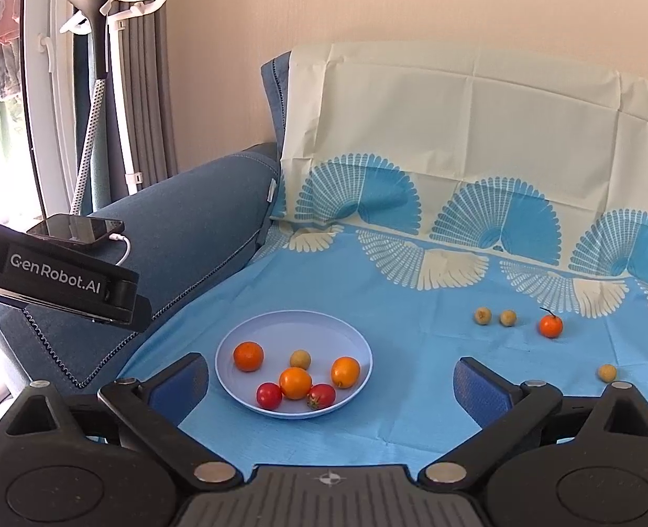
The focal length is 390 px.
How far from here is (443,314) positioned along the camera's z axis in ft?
1.916

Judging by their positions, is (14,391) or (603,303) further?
(603,303)

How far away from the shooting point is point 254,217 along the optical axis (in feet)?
2.508

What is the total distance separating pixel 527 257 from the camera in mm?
705

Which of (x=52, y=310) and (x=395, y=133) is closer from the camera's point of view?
(x=52, y=310)

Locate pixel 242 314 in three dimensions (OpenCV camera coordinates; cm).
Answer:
(-12.4, 7.7, 58.4)

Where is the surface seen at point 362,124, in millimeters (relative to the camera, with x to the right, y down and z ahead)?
(76, -277, 748)

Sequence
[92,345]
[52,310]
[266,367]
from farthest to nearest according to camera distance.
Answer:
[266,367] > [92,345] > [52,310]

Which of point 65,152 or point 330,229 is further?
point 65,152

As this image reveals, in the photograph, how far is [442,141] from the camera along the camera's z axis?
0.710 metres

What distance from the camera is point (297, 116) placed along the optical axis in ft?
2.595

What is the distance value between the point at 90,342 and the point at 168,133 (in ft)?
2.923

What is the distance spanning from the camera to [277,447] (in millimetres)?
375

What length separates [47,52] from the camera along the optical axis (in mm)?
821

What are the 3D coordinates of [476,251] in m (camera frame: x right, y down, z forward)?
(0.300, -0.024, 0.732)

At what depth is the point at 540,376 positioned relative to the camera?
0.450 metres

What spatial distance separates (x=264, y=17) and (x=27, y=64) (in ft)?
2.360

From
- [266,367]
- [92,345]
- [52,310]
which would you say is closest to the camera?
[52,310]

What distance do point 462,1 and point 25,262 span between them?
3.058ft

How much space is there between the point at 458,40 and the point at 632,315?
0.680m

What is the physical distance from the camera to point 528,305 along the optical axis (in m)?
0.589

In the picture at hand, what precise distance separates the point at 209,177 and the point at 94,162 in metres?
0.415

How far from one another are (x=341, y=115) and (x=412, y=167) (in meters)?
0.177
